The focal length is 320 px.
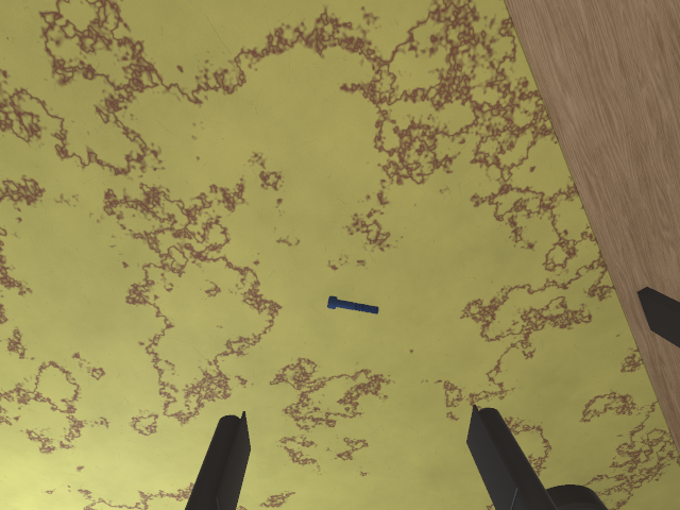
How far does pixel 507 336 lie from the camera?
25.7cm

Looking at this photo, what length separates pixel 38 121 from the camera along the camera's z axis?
0.612 feet

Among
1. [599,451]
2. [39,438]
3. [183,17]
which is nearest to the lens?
[183,17]

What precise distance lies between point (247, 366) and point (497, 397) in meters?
0.219

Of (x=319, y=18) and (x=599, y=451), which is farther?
(x=599, y=451)

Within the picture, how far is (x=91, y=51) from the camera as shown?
6.89 inches

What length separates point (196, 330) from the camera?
243 mm

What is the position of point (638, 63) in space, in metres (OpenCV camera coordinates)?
(0.856, -0.551, 0.913)

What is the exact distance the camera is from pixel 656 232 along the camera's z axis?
110.8cm

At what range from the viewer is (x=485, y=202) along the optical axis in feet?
0.707

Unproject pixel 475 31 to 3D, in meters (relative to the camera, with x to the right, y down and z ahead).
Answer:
(0.076, -0.126, 0.179)

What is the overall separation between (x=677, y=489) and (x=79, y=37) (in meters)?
0.643

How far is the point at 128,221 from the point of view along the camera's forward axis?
0.210 m

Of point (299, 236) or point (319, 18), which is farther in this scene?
point (299, 236)

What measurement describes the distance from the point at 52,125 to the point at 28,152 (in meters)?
0.024

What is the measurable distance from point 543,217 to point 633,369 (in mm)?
177

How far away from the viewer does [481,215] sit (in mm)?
219
